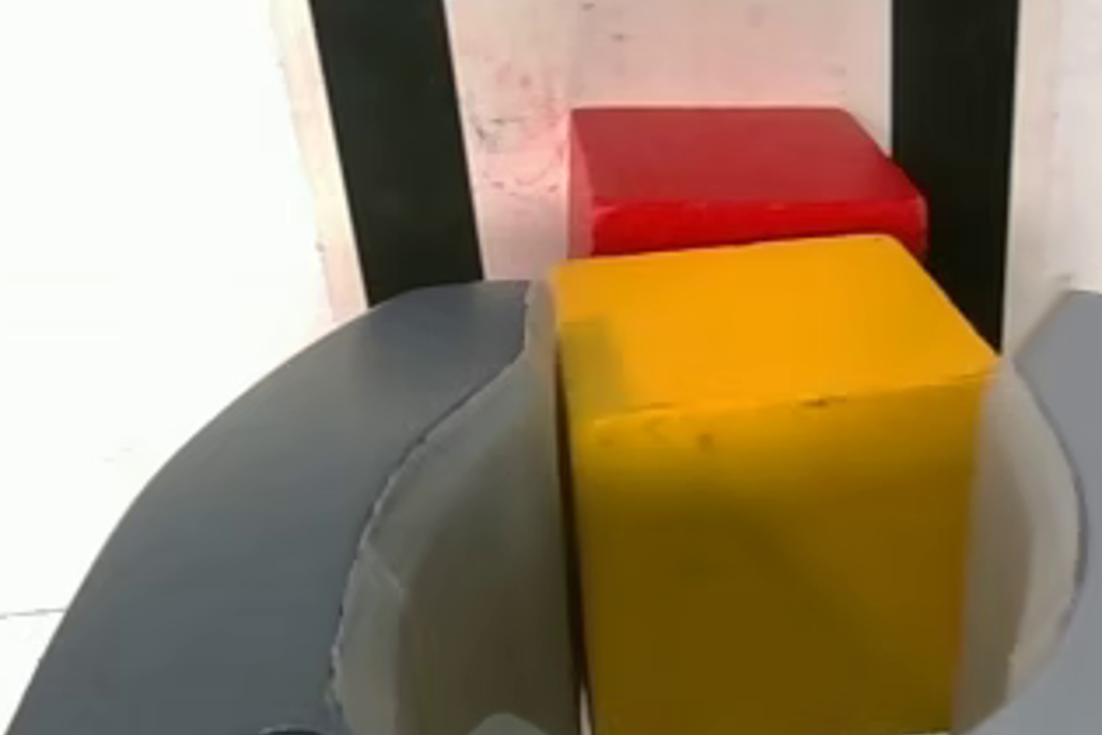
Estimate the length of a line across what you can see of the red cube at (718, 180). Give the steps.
True span ≈ 4.2 cm
Opposite edges: (571, 180), (907, 180)
Apparent span = 907 − 571 = 336 px
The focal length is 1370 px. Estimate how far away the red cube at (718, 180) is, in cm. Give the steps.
Distance from the camera = focal length × true span ÷ apparent span = 1370 × 4.2 ÷ 336 = 17.1 cm
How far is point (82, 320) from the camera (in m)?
0.20
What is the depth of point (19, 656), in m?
0.23
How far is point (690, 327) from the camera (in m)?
0.13
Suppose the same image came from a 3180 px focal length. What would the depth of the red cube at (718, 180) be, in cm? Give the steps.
Distance from the camera = focal length × true span ÷ apparent span = 3180 × 4.2 ÷ 336 = 39.8 cm
